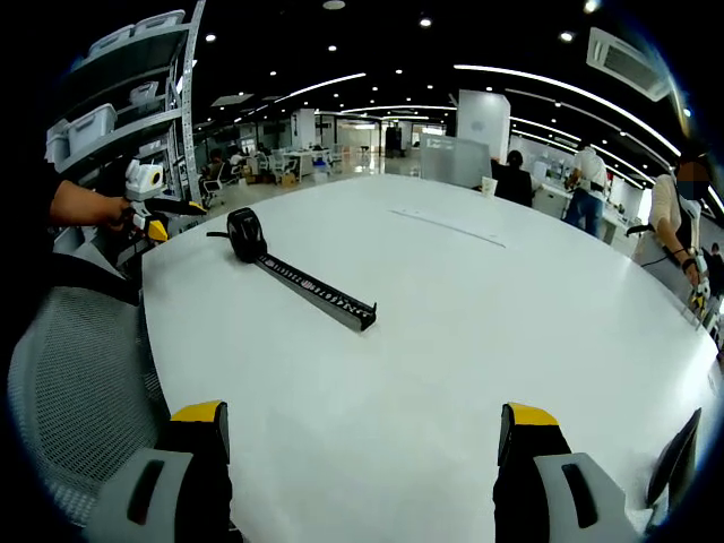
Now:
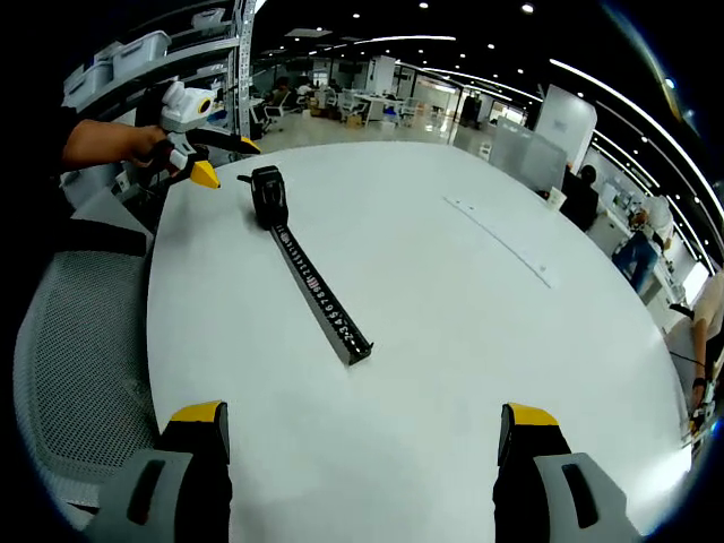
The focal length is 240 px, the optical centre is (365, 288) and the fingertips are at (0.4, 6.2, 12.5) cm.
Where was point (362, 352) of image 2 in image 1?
[369, 316]
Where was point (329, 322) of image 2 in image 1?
[333, 305]
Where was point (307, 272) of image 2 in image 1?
[299, 279]
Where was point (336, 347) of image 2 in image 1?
[344, 321]
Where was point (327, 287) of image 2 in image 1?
[321, 283]
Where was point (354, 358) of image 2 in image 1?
[365, 322]
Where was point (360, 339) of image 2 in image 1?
[363, 307]
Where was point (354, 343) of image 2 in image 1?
[360, 311]
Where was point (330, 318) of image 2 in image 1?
[332, 302]
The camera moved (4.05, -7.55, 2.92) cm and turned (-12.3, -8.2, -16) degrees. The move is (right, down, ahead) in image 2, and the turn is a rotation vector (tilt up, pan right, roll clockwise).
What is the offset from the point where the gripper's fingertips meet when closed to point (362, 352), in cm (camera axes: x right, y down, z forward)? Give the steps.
Same point in image 1: (369, 316)
Lens distortion: small
Without the rotation = (369, 316) rotated by (12.3, 8.2, 16) degrees = (403, 270)
Disparity in y = 270 − 352 = -82 px
Pixels from centre = 270 − 288 = -18 px
Depth = (focal length × move down − pixels from centre × move ahead) / disparity = (240 × (-7.55) − (-18) × 2.92) / (-82) = (-1812 − (-52.56)) / (-82) = -1759.44 / (-82) = 21.5 cm
Right of the camera ≈ -0.2 cm
Down from the camera ≈ 5.9 cm
From the fingertips = (right, down, depth) − fingertips = (-0.2, 5.9, 21.5) − (0.4, 6.2, 12.5) = (-0.6, -0.3, 9.0) cm
Would closing now pinch that exact spot? no
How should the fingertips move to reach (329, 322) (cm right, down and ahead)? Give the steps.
Same point in image 1: (333, 305)
Lens distortion: small
Without the rotation = (333, 305) rotated by (12.3, 8.2, 16) degrees = (371, 249)
Disparity in y = 249 − 322 = -73 px
Pixels from centre = 249 − 288 = -39 px
Depth = (focal length × move down − pixels from centre × move ahead) / disparity = (240 × (-7.55) − (-39) × 2.92) / (-73) = (-1812 − (-113.88)) / (-73) = -1698.12 / (-73) = 23.3 cm
Right of the camera = (x − centre x) × depth / focal length = (329 − 365) × 23.3 / 240 = -3.5 cm
Down from the camera = (y − centre y) × depth / focal length = (322 − 288) × 23.3 / 240 = 3.3 cm
From the fingertips = (right, down, depth) − fingertips = (-3.5, 3.3, 23.3) − (0.4, 6.2, 12.5) = (-3.9, -2.9, 10.8) cm
Would closing now pinch that exact spot? no
